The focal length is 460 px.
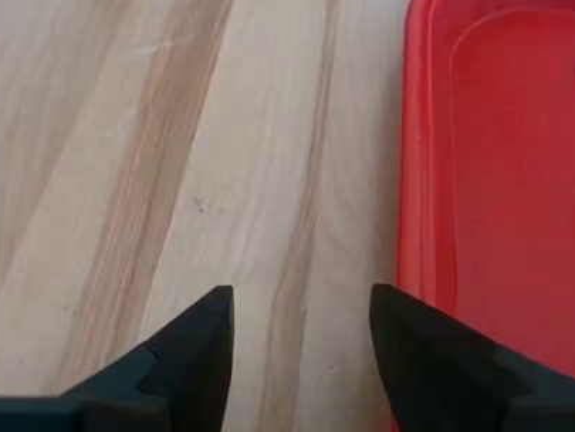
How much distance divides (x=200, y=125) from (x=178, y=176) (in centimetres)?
2.5

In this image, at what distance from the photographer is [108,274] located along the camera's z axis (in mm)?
140

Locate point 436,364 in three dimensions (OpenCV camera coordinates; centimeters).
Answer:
(2.4, 2.4, 7.4)

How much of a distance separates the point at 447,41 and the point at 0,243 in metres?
0.18

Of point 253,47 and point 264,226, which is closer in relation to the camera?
point 264,226

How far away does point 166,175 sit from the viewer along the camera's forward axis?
0.523ft

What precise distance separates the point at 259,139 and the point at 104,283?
74 millimetres

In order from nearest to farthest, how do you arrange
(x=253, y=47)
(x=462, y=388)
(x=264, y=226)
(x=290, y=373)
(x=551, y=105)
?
(x=462, y=388) < (x=290, y=373) < (x=264, y=226) < (x=551, y=105) < (x=253, y=47)

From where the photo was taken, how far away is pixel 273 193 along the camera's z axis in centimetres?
15.6

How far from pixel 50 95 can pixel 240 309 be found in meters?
0.12

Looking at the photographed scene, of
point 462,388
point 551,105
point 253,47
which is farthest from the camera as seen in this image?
point 253,47

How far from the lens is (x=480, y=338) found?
77mm

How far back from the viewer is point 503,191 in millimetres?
155

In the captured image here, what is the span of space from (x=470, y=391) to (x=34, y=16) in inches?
9.19

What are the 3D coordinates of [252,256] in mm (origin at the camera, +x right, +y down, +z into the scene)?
(-11, 13, 144)

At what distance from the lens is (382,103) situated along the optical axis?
178mm

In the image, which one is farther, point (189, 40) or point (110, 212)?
point (189, 40)

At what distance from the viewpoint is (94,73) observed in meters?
0.19

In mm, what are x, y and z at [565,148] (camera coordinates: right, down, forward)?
(95, -23, 164)

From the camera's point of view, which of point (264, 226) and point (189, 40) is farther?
point (189, 40)

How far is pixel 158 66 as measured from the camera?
0.620 feet

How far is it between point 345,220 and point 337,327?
0.04 meters

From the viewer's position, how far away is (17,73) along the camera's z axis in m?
0.19
